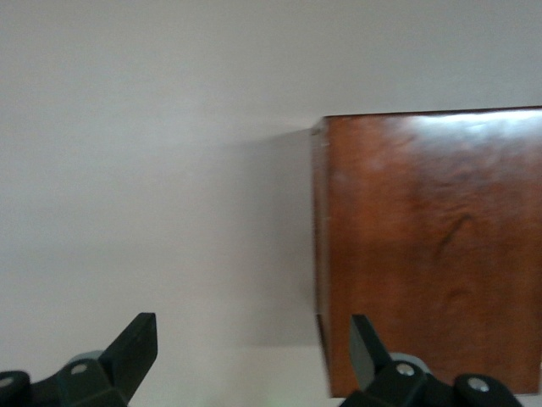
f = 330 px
1. Report the distance the box at (433, 246) lies ahead of the fingertips along the gripper's heading. Measure in mm.
210 mm
2. Is the box at (433, 246) sitting left or right of the fingertips?
Right
